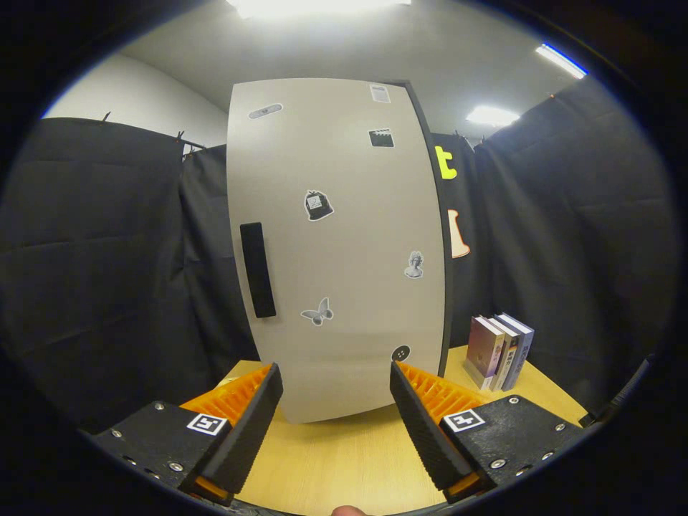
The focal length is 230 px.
**closer one? point <216, 122> / point <446, 175>
a) point <216, 122> b) point <446, 175>**
b

**Which of point <172, 282> and point <499, 309> is at the greater distance from the camera?
a) point <499, 309> b) point <172, 282>**
a

**Does point <481, 255> or point <150, 208> sit farther from the camera?
a) point <481, 255> b) point <150, 208>**
a

**Along the viewing direction, how far away is point <534, 246>?
a) 845 mm b) 451 mm c) 241 mm d) 129 mm**
a

